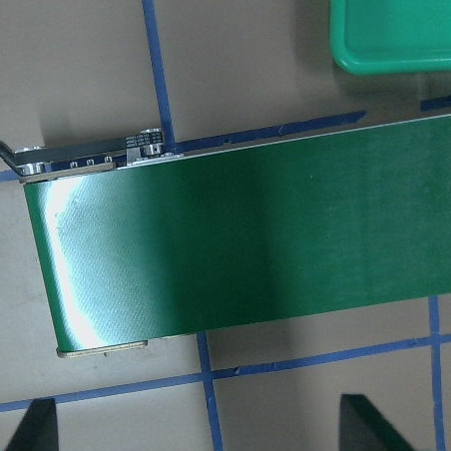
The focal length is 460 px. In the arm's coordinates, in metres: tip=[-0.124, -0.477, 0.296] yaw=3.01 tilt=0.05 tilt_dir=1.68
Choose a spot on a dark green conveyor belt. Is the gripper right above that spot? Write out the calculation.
Dark green conveyor belt: at (356, 219)
Spot straight below the gripper: (172, 266)
Gap right in the image ≈ 0.153 m
Gap up in the image ≈ 0.037 m
Image right, in the arm's axes = (cos(yaw), sin(yaw)) = (cos(3.01), sin(3.01)) = (-0.991, 0.131)
Image up, in the arm's axes = (-sin(yaw), cos(yaw)) = (-0.131, -0.991)
Move = gap right · image right + gap up · image up = 0.153 · (-0.991, 0.131) + 0.037 · (-0.131, -0.991) = (-0.156, -0.017) m
Target = tip + move = (-0.124, -0.477) + (-0.156, -0.017) = (-0.280, -0.494) m
Length of the move = √((-0.156)² + (-0.017)²) = 0.157 m
Lined up (within 0.02 m)? 0.157 ≥ 0.02, so no
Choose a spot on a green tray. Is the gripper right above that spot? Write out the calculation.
Green tray: at (378, 35)
Spot straight below the gripper: (172, 266)
Gap right in the image ≈ 0.193 m
Gap up in the image ≈ 0.198 m
Image right, in the arm's axes = (cos(yaw), sin(yaw)) = (cos(3.01), sin(3.01)) = (-0.991, 0.131)
Image up, in the arm's axes = (-sin(yaw), cos(yaw)) = (-0.131, -0.991)
Move = gap right · image right + gap up · image up = 0.193 · (-0.991, 0.131) + 0.198 · (-0.131, -0.991) = (-0.217, -0.171) m
Target = tip + move = (-0.124, -0.477) + (-0.217, -0.171) = (-0.341, -0.648) m
Length of the move = √((-0.217)² + (-0.171)²) = 0.276 m
Lined up (within 0.02 m)? 0.276 ≥ 0.02, so no
